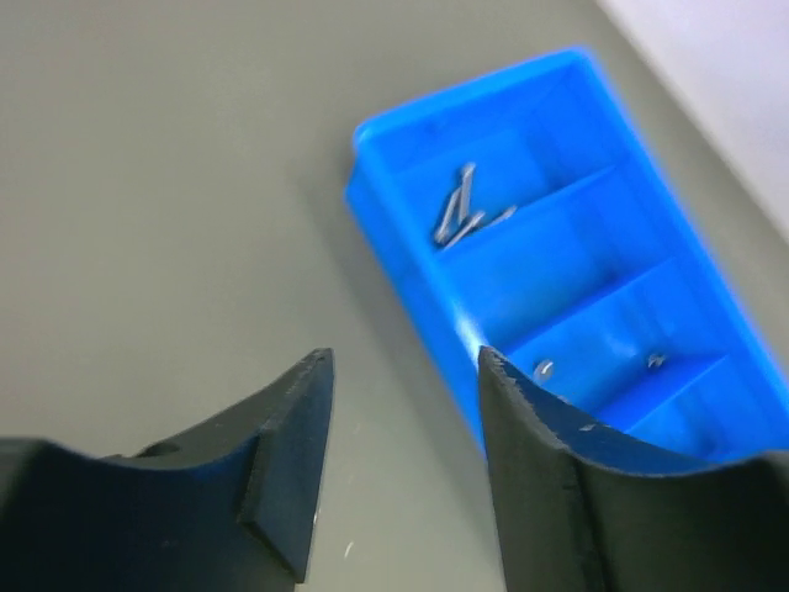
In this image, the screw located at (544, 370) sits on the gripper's right.
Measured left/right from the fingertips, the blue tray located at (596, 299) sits 0.144 m right.
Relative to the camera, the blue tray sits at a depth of 0.360 m.
